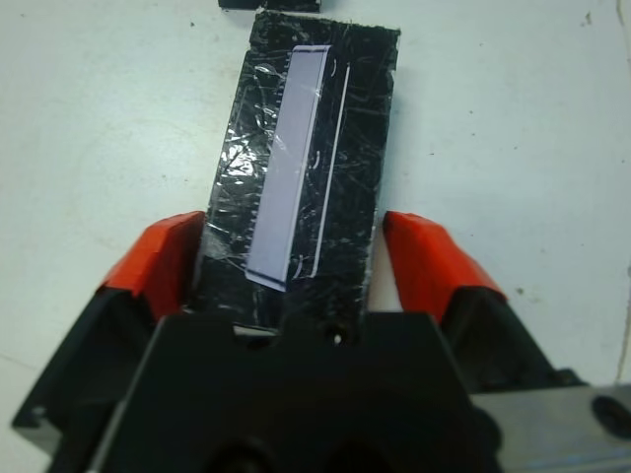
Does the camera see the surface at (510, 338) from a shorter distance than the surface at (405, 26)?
Yes.
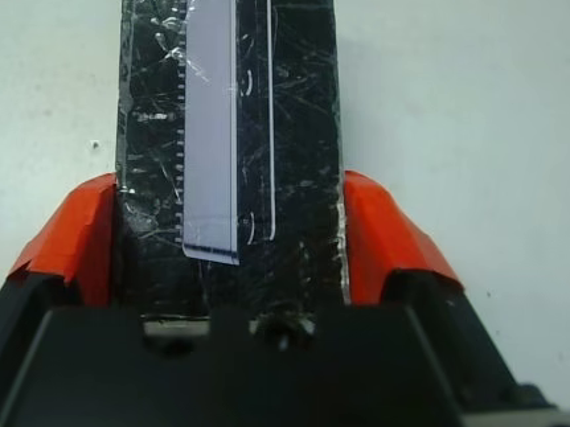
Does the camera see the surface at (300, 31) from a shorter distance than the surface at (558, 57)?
Yes.
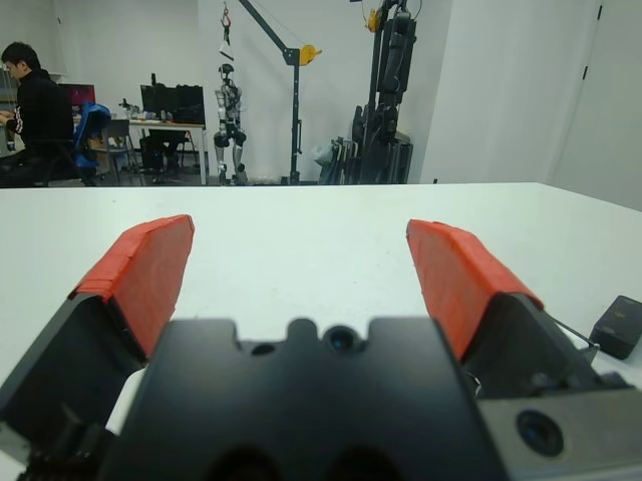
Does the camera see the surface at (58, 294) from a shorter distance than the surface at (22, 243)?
Yes.
